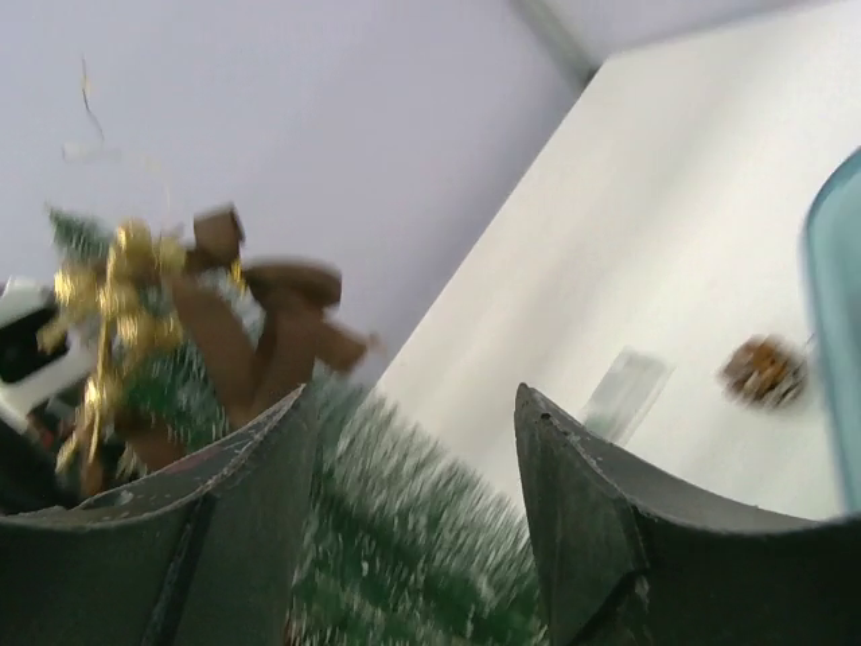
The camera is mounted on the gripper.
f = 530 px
Query: how far do I still have to push forward to be even with the pine cone at (763,373)
Options: 0.100 m | 0.144 m | 0.070 m
Result: 0.100 m
Query: Could you work out how far sideways the hand must move to line up with the pine cone at (763,373)?
Options: 0.205 m left | 0.205 m right
Result: 0.205 m right
